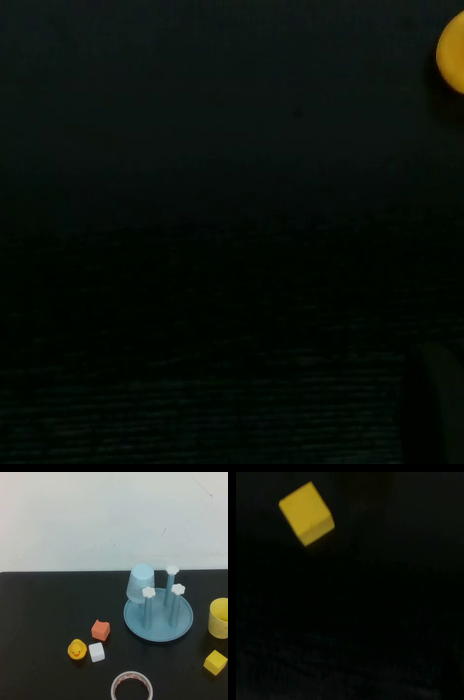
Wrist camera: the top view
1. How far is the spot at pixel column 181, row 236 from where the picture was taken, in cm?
36.2
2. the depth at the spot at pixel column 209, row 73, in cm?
39.2
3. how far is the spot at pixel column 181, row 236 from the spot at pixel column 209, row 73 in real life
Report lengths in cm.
11.4
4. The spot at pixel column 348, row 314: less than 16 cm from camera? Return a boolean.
False
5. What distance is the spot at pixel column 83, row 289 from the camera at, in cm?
34.9
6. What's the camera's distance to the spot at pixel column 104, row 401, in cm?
33.4
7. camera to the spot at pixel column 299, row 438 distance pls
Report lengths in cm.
33.6
